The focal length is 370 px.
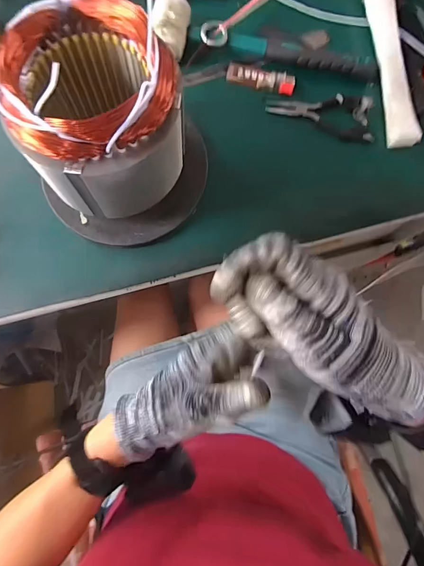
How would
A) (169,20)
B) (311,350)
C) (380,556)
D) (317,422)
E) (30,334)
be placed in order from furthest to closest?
(30,334) > (380,556) > (169,20) > (317,422) > (311,350)

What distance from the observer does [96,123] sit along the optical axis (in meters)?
0.276

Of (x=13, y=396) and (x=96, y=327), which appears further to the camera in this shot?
(x=96, y=327)

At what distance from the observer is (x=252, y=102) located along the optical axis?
1.544 feet

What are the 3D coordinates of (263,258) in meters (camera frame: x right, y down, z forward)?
(0.027, -0.013, 0.199)

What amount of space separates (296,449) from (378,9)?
58.1 centimetres

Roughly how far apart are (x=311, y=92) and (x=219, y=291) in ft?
1.253

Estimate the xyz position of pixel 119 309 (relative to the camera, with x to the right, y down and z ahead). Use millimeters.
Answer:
(-174, 49, 673)

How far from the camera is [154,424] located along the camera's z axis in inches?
10.09

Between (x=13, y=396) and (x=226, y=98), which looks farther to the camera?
(x=13, y=396)

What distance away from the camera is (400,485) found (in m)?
0.502

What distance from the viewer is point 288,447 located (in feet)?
1.658

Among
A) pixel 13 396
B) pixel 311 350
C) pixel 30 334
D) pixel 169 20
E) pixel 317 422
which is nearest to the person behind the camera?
pixel 311 350

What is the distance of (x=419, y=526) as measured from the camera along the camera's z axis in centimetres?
47.5

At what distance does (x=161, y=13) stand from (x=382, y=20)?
0.278 m

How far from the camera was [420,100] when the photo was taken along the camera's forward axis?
0.470 metres

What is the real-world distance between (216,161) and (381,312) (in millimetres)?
999

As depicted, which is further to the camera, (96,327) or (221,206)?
(96,327)

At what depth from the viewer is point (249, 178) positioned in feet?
1.532

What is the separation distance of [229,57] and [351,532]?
597 millimetres

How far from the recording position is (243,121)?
0.465 meters

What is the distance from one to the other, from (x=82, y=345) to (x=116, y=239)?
744mm

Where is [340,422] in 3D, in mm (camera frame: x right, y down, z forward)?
(92, 102, 276)
